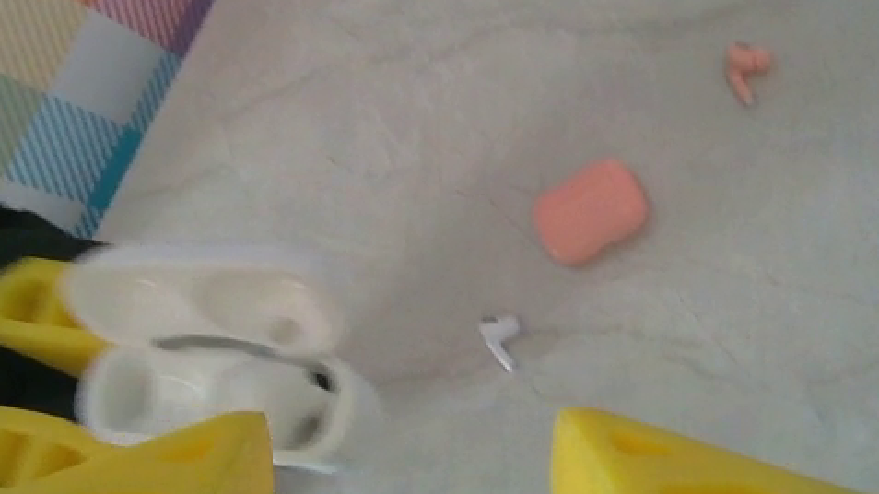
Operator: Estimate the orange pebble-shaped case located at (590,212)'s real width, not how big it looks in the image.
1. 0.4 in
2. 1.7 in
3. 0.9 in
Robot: 2.
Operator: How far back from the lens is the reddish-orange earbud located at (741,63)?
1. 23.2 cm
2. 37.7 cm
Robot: 2.
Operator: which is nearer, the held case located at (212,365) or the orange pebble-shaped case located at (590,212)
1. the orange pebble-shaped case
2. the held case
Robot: 2.
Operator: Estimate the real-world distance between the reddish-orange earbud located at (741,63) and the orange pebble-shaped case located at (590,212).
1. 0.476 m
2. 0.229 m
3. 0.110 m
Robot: 3.
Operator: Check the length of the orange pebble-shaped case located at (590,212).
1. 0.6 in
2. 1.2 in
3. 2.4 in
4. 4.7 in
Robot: 3.
